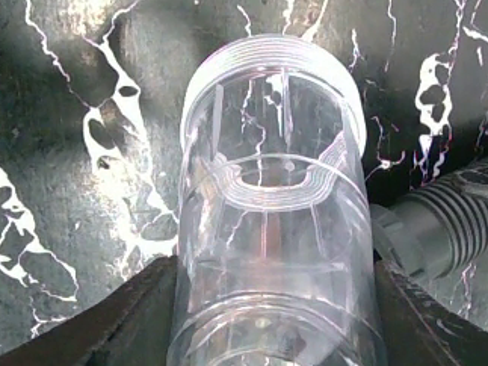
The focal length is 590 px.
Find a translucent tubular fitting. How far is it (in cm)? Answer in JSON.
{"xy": [277, 365], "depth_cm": 11.0}
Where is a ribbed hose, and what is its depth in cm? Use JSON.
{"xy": [438, 229], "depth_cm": 27.8}
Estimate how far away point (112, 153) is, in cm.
23.3
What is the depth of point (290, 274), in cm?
11.8
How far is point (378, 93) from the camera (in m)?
0.288
